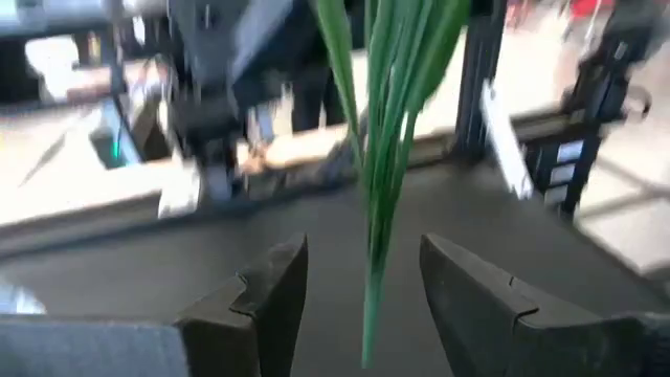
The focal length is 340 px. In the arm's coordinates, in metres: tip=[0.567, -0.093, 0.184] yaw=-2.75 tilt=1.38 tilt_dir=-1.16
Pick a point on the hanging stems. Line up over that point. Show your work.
Hanging stems: at (385, 157)
Spot straight below the gripper: (368, 250)
Offset right in the picture ≈ 0.006 m
Offset up in the picture ≈ -0.003 m
Picture right, in the arm's axes = (cos(yaw), sin(yaw)) = (cos(-2.75), sin(-2.75)) = (-0.924, -0.382)
Picture up, in the arm's axes = (-sin(yaw), cos(yaw)) = (0.382, -0.924)
Move = offset right × picture right + offset up × picture up = 0.006 × (-0.924, -0.382) + (-0.003) × (0.382, -0.924) = (-0.007, 0.000) m
Target = tip + move = (0.567, -0.093) + (-0.007, 0.000) = (0.560, -0.093) m
Length of the move = √((-0.007)² + 0.000²) = 0.007 m
Lined up to begin with (within 0.02 m)? 0.007 < 0.02, so yes
